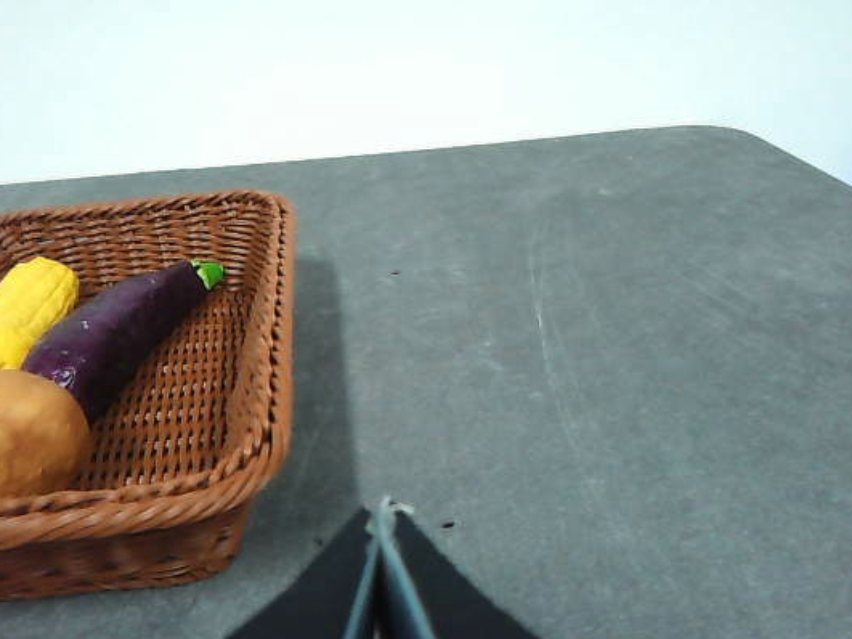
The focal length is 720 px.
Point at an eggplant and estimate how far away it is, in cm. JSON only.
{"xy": [92, 352], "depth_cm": 32.4}
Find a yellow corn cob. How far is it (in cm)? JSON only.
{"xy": [39, 289], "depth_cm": 37.8}
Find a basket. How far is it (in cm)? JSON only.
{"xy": [191, 440], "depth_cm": 32.9}
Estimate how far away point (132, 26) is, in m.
0.633
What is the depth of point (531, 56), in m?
0.680
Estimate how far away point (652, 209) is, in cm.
55.5
